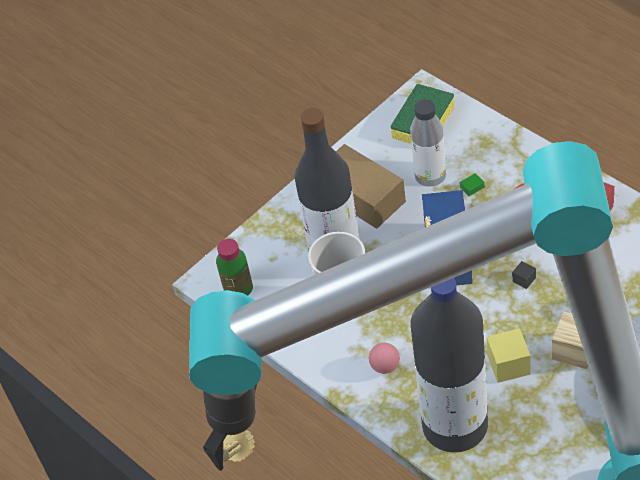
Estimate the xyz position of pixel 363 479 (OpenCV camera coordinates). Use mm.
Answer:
(87, 478, 2966)

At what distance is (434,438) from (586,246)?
597mm

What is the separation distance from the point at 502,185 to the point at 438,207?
0.523ft

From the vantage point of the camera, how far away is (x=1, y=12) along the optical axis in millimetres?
3979

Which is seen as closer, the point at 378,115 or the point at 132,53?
the point at 378,115

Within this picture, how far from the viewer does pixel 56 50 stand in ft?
12.665

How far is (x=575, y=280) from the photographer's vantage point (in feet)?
4.857

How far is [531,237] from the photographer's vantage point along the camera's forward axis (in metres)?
1.416

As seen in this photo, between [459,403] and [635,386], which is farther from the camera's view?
[459,403]

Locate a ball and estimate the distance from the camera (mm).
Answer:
(384, 358), 2012 mm

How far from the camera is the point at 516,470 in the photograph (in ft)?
6.321

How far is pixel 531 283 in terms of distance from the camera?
83.09 inches

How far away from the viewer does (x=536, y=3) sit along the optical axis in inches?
148.23

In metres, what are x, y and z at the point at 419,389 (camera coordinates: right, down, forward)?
(0.126, 0.190, 1.886)

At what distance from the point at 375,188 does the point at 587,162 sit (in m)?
0.796

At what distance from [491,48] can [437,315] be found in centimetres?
202.8

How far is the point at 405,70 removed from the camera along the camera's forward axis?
3669 mm

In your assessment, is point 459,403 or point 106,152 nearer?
point 459,403
